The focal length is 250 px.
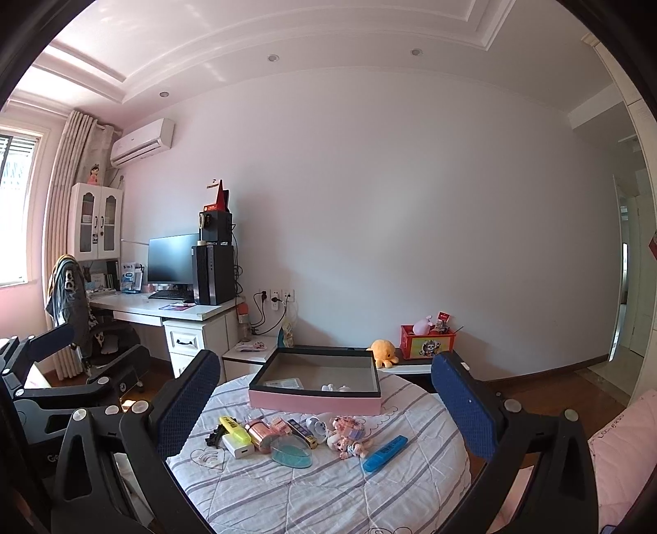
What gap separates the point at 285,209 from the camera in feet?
5.46

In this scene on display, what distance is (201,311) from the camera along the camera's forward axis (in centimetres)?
127.1

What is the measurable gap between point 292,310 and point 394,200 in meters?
1.01

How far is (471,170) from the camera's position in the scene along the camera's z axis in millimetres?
1489

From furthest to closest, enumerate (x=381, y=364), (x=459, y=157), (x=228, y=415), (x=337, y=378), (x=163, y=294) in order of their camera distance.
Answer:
(x=163, y=294) > (x=459, y=157) > (x=381, y=364) > (x=337, y=378) > (x=228, y=415)

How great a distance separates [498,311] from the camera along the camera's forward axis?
154.0 cm

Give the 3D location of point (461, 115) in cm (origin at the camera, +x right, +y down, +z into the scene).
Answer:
(108.0, -130.4, 144.8)

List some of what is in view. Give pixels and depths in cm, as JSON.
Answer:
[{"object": "rose-gold case", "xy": [259, 434], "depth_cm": 35.6}, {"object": "teal disc", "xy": [291, 455], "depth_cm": 34.8}, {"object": "pink box", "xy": [311, 403], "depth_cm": 47.9}, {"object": "striped cloth", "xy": [311, 489], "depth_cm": 27.4}, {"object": "blue marker", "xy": [385, 453], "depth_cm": 33.3}, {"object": "yellow plush", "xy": [382, 351], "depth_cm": 136.9}]

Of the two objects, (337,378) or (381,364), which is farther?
(381,364)

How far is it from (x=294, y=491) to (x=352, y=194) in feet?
5.31

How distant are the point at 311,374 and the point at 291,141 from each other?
1606 millimetres

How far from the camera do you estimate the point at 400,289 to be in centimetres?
161.6

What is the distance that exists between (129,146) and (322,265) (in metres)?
2.19

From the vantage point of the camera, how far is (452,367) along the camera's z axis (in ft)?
0.30

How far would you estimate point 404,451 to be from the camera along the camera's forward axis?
13.66 inches

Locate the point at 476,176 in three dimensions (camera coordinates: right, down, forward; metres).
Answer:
(1.115, -0.763, 1.488)

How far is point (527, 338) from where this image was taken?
4.978ft
